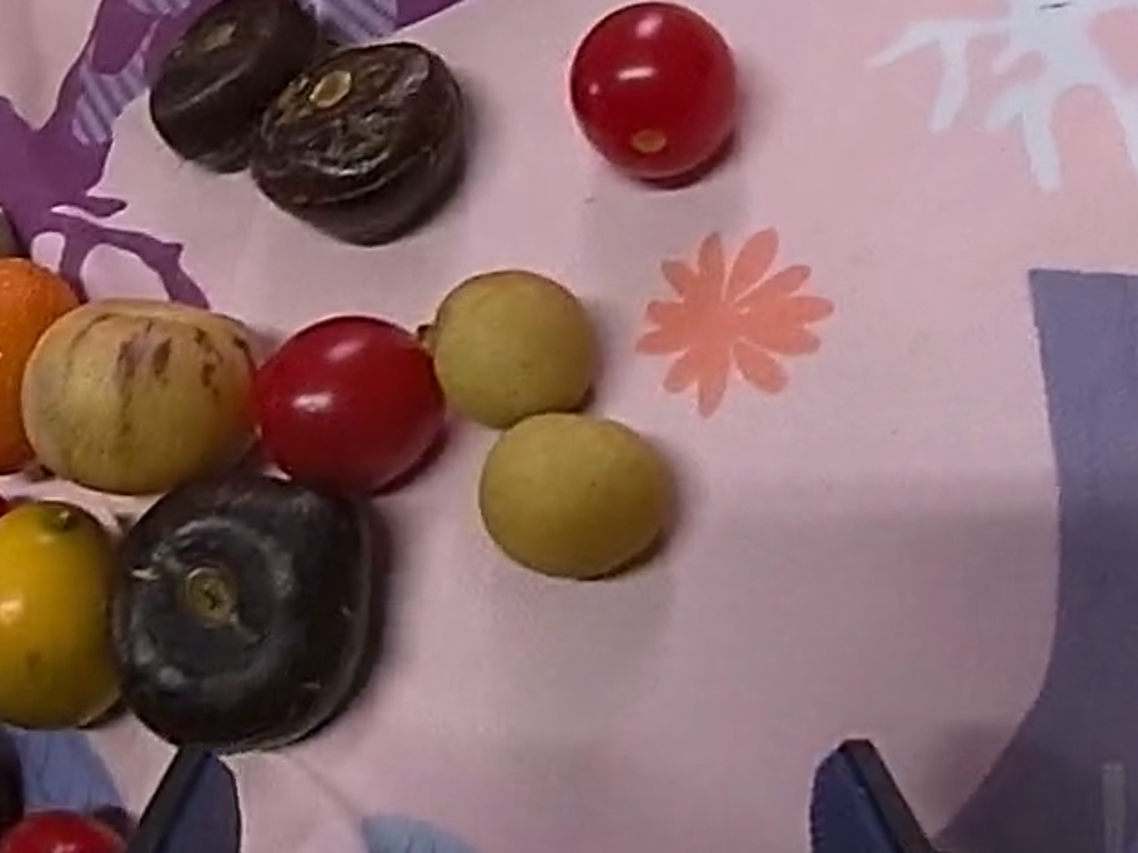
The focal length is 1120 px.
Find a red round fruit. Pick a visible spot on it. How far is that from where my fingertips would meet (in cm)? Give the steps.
Where the fingertips would meet: at (542, 790), depth: about 12.9 cm
Red round fruit: at (349, 405), depth: about 18.0 cm
Forward = object depth - fingertip depth = 18.0 - 12.9 = 5.1 cm
Right of the fingertips: about -3.1 cm
Down from the fingertips: about -4.9 cm
Distance = sqrt(forward^2 + right^2 + down^2) = sqrt(5.1^2 + (-3.1)^2 + (-4.9)^2) = 7.7 cm
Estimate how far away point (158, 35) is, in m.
0.262
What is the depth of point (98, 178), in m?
0.253
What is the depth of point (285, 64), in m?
0.221
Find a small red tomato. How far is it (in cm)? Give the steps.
Pixel: (652, 86)
Opposite edges: (570, 92), (735, 92)
Size in the image = 735 - 570 = 165 px
Actual size: about 2.9 cm
Depth = focal length * actual size / size in the image = 1120 * 2.9 / 165 = 19.7 cm
